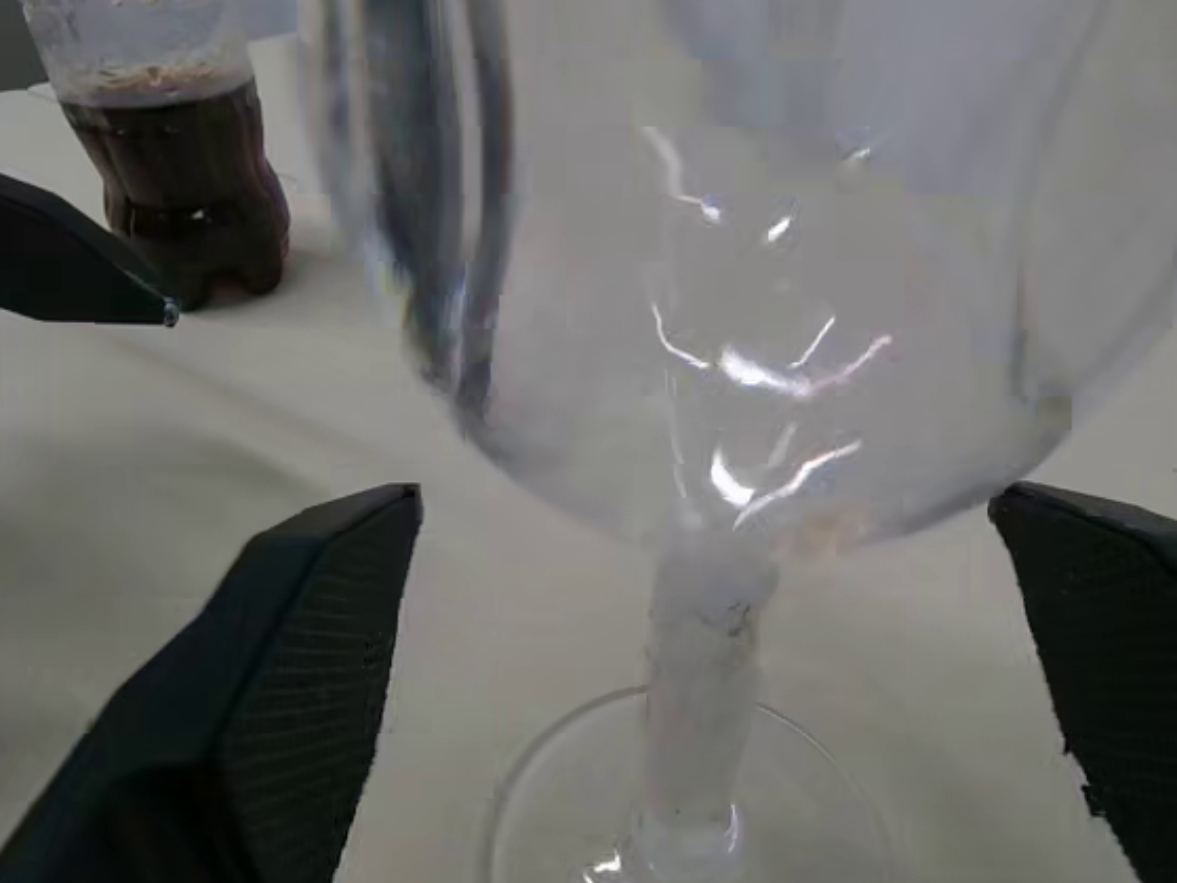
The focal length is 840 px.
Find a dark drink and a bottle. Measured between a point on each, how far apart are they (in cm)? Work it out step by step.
Dark drink: pixel (196, 199), depth: about 29.2 cm
Bottle: pixel (140, 41), depth: about 27.1 cm
Difference across the image: about 4.7 cm
Depth difference = 29.2 - 27.1 = 2.1 cm
Total distance = sqrt(difference across the image^2 + depth difference^2) = sqrt(4.7^2 + 2.1^2) = 5.1 cm
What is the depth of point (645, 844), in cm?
15.1
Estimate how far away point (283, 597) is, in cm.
6.7
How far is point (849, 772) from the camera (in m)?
0.155
